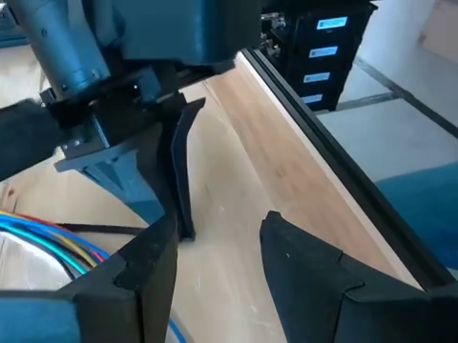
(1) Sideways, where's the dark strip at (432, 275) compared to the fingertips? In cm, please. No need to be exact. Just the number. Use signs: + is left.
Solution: -12
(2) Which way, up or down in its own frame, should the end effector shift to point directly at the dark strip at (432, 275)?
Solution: down
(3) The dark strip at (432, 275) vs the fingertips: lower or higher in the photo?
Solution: lower
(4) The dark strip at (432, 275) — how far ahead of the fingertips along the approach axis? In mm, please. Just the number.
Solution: 39
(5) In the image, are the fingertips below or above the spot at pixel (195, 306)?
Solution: above
